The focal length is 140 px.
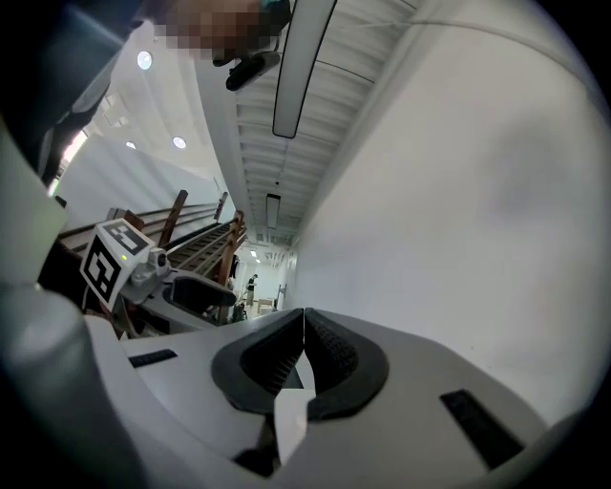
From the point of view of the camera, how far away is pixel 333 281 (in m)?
1.01

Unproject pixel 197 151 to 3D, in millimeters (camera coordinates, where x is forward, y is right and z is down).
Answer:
(2196, -2166, -1796)

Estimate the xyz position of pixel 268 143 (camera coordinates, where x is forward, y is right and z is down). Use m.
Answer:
(1.411, -0.416, -1.093)

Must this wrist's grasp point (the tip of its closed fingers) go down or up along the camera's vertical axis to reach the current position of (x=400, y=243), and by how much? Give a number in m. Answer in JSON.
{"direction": "up", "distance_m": 0.048}

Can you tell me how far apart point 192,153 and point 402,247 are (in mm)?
3666

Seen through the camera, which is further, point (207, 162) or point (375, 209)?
point (207, 162)

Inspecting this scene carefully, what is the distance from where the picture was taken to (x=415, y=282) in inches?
15.21

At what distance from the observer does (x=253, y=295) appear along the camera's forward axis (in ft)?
11.80

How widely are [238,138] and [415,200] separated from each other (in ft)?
5.73

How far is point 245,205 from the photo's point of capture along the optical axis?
251.8cm

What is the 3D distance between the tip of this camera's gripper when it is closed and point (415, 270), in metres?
0.46

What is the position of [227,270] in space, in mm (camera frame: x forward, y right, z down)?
(2369, -1395, 520)

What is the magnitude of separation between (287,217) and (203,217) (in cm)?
250.2

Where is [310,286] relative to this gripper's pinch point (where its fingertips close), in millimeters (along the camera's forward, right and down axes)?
(1455, 59, 440)

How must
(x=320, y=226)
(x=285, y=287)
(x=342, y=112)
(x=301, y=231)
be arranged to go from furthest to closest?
(x=285, y=287), (x=301, y=231), (x=320, y=226), (x=342, y=112)

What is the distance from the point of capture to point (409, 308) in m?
0.39

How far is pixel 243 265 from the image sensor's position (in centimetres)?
364.3

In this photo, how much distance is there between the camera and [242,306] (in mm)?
3362

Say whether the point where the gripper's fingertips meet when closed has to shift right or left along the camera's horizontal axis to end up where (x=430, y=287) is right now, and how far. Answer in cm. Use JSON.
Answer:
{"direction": "right", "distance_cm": 36.5}

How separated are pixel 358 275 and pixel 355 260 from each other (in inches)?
3.66

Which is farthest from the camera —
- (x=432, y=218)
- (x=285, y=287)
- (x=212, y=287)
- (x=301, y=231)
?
(x=285, y=287)

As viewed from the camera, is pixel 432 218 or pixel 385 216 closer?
pixel 432 218

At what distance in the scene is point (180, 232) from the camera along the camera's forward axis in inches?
105.00

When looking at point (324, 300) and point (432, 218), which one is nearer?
point (432, 218)

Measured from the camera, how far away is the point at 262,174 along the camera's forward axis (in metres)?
1.91

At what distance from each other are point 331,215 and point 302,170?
2.928 feet

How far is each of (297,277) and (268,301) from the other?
1885 millimetres
